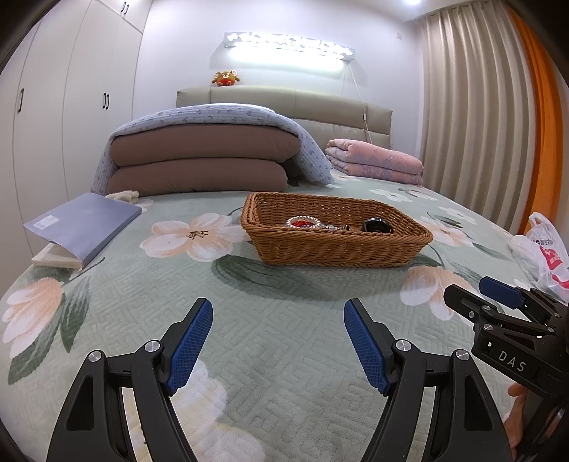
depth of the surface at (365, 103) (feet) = 5.3
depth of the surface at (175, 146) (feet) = 1.9
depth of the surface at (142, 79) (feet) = 4.3
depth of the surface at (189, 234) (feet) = 1.2
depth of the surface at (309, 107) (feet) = 5.1
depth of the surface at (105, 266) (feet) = 0.8
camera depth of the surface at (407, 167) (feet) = 4.0
